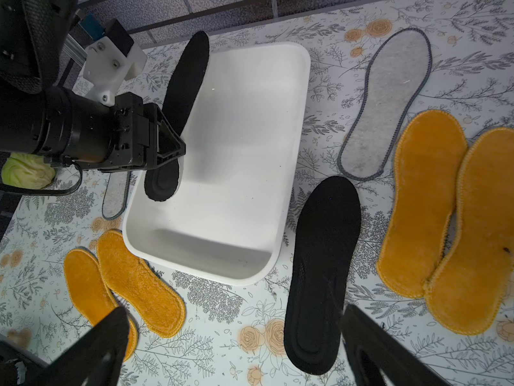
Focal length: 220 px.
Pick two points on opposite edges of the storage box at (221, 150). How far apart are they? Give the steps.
True size ≈ 35.3 cm
Edge pixels: (191, 274), (248, 47)
Apparent size = sqrt((248 - 191)^2 + (274 - 47)^2) = 234 px
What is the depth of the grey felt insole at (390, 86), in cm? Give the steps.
True size ≈ 26.4 cm
Edge pixels: (347, 177), (418, 29)
Apparent size = sqrt((418 - 347)^2 + (177 - 29)^2) = 164 px
Distance = focal length * true size / apparent size = 220 * 26.4 / 164 = 35.4 cm
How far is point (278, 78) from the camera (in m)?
0.392
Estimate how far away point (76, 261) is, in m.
0.429
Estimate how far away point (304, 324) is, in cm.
27.0
